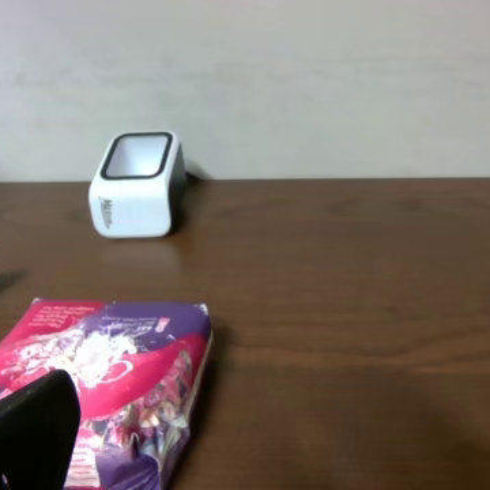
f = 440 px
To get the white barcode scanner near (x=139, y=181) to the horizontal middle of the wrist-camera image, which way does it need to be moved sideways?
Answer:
right
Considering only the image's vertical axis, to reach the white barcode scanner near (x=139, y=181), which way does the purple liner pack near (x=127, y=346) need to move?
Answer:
up
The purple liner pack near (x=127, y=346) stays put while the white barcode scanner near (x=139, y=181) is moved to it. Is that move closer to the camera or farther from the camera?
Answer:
closer
